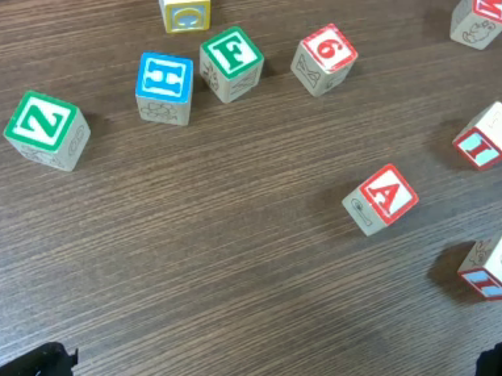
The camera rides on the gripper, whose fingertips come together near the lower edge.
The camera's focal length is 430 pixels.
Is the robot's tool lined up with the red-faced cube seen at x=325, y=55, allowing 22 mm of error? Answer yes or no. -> no
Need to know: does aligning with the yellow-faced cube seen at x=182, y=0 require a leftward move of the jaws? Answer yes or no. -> yes
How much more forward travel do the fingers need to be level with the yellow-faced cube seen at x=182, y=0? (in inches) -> about 8.8 in
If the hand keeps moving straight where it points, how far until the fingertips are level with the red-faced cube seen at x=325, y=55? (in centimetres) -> about 21.8 cm
